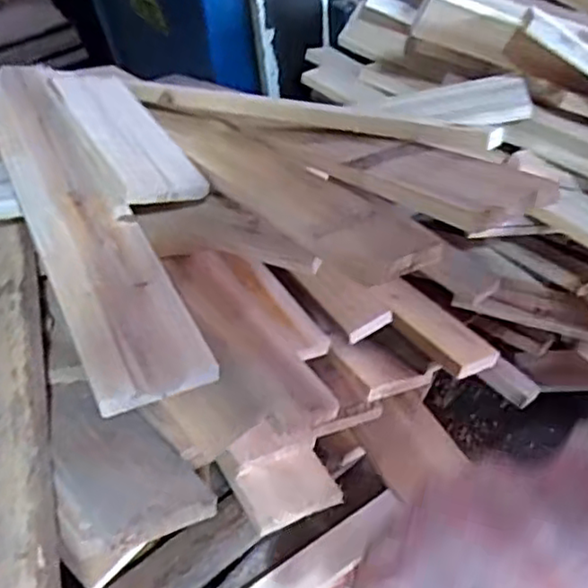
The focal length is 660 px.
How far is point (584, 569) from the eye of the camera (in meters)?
0.29

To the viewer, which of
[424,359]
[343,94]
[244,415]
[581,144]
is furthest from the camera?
[343,94]

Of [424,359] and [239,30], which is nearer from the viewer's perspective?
[424,359]

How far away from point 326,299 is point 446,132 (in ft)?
0.54

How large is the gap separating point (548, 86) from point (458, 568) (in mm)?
481

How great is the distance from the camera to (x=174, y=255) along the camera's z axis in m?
0.55

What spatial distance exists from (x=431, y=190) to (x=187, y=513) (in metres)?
0.25

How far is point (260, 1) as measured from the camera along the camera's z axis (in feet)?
2.60

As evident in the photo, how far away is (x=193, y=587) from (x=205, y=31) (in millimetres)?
625

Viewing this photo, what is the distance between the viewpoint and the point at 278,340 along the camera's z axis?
1.691ft

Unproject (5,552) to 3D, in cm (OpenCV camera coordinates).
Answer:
(-16.9, 15.2, 39.1)

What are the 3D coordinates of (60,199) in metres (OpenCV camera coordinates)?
(-0.171, -0.069, 0.483)

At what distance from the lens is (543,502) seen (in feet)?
1.00

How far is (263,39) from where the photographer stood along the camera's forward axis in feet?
2.73

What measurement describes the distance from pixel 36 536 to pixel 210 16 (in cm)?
62.9

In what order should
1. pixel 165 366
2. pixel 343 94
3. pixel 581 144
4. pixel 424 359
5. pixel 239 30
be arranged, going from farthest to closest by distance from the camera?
pixel 239 30, pixel 343 94, pixel 581 144, pixel 424 359, pixel 165 366

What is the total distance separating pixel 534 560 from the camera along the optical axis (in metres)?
0.28

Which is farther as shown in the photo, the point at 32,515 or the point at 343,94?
the point at 343,94

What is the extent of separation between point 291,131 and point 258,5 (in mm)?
312

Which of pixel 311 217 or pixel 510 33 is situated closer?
pixel 311 217

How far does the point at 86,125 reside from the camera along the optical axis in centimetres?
53.4

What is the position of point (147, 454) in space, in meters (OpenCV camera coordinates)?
(-0.097, 0.106, 0.439)

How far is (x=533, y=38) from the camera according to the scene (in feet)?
1.79
